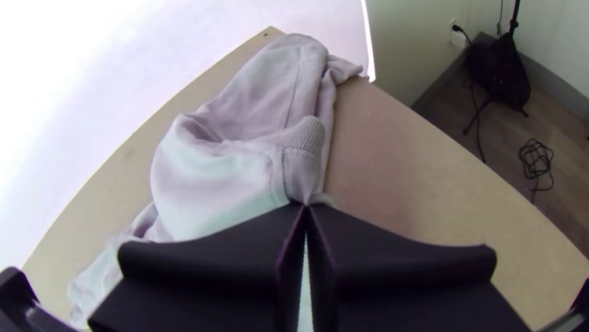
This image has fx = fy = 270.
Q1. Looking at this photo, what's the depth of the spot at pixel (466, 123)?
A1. 44.0 in

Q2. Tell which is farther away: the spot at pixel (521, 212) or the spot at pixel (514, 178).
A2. the spot at pixel (514, 178)

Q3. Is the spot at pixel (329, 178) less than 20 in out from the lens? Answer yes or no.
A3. yes

